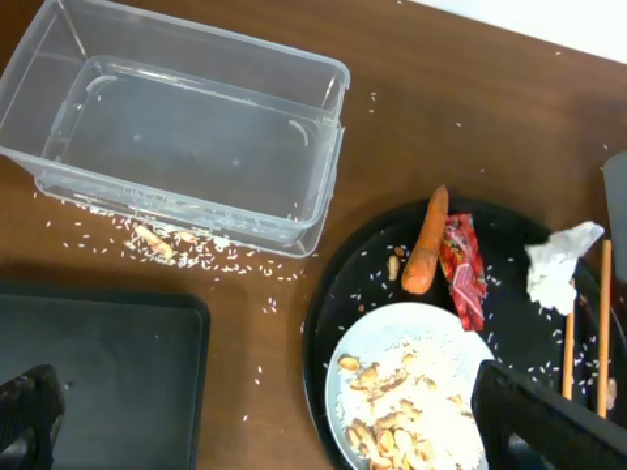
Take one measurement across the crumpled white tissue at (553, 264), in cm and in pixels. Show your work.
Real span ~ 9.0 cm
Opposite edges: (539, 303), (568, 228)
Span in the image = sqrt((568 - 539)**2 + (303 - 228)**2) = 80 px
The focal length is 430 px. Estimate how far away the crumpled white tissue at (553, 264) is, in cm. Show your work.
Distance from the camera = focal length * real span / span in the image = 430 * 9.0 / 80 = 48.4 cm
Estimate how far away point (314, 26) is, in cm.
57.1
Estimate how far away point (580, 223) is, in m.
0.52
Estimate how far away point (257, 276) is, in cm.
46.1
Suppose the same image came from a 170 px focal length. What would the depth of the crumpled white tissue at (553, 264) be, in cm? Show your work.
Distance from the camera = focal length * real span / span in the image = 170 * 9.0 / 80 = 19.1 cm
